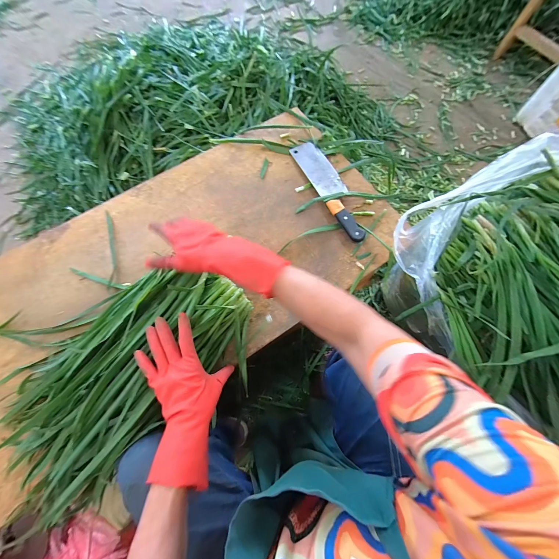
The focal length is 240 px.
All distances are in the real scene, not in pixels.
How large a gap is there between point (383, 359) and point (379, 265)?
0.959 ft

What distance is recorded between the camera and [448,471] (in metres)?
0.156

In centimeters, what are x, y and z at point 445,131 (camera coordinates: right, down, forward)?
(71.6, -63.7, 101.5)

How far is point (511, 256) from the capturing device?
0.359 meters

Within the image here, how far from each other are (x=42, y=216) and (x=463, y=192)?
1338 millimetres

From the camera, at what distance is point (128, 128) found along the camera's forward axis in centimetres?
78.7

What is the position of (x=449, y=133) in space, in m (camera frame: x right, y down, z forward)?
(0.732, -0.629, 1.015)

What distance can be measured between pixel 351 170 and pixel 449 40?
136.4 cm

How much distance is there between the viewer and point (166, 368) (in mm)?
335

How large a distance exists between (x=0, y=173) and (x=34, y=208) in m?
0.265

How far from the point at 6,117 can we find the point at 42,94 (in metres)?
0.182

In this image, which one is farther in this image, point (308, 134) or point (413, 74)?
point (413, 74)

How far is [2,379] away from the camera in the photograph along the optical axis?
40.5 centimetres

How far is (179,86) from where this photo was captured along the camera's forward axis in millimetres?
778

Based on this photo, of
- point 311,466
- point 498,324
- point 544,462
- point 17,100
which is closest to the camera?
point 544,462

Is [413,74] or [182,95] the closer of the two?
[182,95]

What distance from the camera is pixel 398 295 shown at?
0.582 m

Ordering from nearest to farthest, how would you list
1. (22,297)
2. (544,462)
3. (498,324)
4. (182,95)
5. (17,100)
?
(544,462), (498,324), (22,297), (182,95), (17,100)

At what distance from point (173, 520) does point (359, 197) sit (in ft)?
1.950

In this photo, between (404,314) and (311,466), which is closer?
(311,466)

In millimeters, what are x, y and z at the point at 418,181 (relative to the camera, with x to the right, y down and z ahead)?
(554, -390, 942)

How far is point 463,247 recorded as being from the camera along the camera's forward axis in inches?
16.18

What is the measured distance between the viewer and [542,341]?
0.341 metres
